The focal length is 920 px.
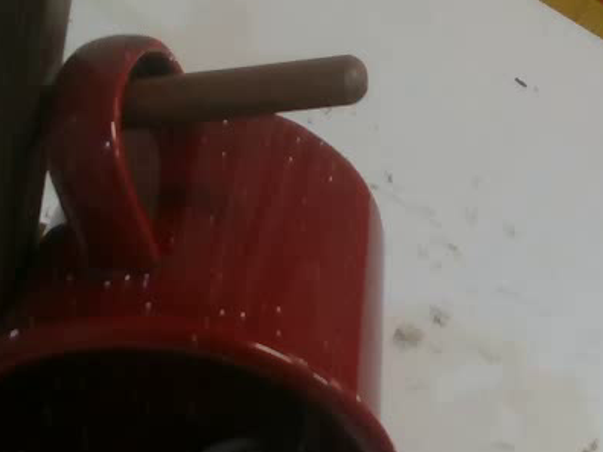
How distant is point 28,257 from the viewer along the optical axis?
0.208 m

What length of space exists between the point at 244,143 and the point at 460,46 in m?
0.318

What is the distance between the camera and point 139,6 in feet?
1.454

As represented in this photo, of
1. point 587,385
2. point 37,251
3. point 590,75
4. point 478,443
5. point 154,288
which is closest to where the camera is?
point 154,288

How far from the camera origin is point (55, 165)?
0.175 metres

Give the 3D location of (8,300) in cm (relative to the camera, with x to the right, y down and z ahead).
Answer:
(-6.5, 1.7, 21.0)

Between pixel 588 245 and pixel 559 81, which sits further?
pixel 559 81

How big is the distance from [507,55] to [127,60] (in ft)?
1.216

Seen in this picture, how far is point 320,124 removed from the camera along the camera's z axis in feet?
1.393

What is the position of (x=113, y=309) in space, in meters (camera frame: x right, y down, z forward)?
(-0.035, 0.015, 0.173)

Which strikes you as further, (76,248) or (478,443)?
(478,443)

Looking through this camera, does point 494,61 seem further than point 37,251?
Yes

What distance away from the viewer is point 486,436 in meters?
0.335

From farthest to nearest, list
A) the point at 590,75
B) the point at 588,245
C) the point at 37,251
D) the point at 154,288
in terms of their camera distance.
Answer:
the point at 590,75
the point at 588,245
the point at 37,251
the point at 154,288

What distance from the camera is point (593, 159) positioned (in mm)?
471

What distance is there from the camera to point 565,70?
1.706ft

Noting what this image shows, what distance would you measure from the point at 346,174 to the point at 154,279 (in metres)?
0.068

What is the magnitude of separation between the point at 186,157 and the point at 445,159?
0.818 feet

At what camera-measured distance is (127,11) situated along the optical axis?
438mm

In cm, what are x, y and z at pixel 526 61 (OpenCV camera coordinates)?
(12.7, -9.3, 51.4)

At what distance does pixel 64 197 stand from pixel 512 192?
0.294 meters

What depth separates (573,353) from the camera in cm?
37.5

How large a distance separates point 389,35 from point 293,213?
30.7 cm
